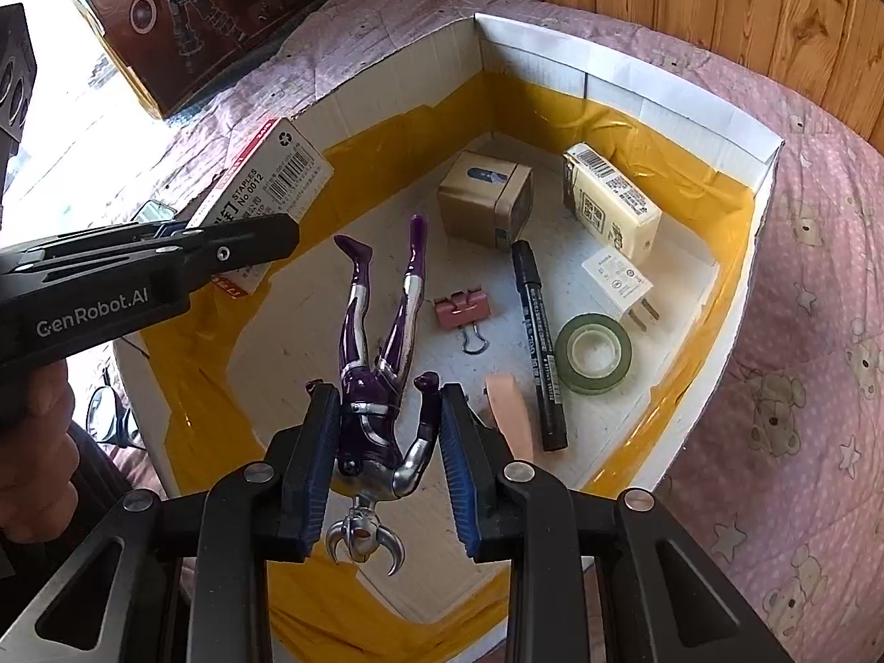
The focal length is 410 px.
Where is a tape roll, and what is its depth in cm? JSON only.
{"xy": [594, 350], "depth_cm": 21.6}
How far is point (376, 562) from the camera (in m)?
0.187
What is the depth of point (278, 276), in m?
0.260
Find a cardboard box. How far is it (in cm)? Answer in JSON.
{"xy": [484, 195], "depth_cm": 23.9}
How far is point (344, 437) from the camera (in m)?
0.112
